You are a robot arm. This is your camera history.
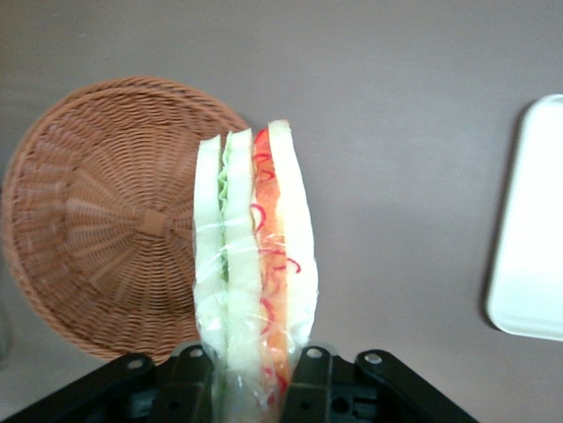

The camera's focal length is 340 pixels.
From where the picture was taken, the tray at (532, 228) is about 379 mm away.
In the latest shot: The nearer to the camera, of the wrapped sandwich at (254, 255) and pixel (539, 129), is the wrapped sandwich at (254, 255).
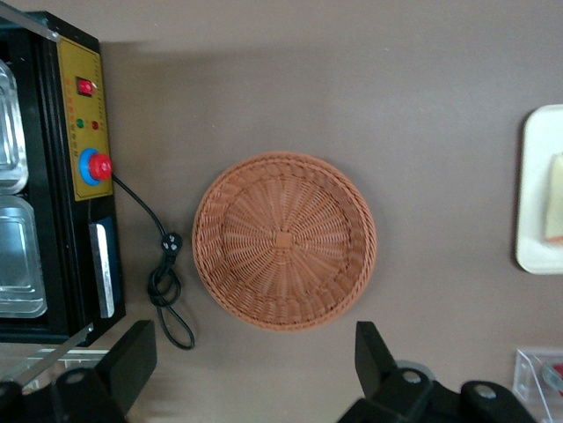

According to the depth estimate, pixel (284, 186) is 562 mm from the camera.
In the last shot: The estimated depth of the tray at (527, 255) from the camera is 560 mm.
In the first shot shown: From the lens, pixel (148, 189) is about 372 mm away.
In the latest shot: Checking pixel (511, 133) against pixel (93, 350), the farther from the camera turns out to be pixel (93, 350).
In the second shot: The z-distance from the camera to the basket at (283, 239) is 578 mm.
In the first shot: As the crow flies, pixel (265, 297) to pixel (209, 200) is 44 mm.
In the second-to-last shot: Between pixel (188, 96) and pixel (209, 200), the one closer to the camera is pixel (209, 200).
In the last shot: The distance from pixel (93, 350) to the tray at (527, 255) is 807 mm.
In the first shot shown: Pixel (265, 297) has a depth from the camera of 118 mm.
